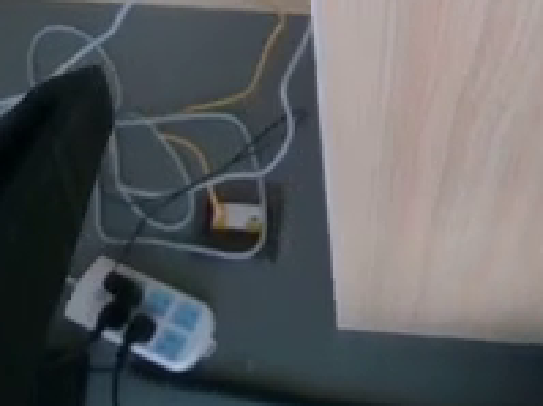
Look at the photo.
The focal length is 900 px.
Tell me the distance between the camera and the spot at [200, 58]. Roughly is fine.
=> 120cm
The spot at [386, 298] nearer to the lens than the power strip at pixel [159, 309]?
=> yes
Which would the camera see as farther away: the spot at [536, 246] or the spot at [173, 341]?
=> the spot at [173, 341]
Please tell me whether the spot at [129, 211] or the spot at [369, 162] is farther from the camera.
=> the spot at [129, 211]
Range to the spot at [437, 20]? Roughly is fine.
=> 47cm
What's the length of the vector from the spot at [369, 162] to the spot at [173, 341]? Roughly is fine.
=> 50cm
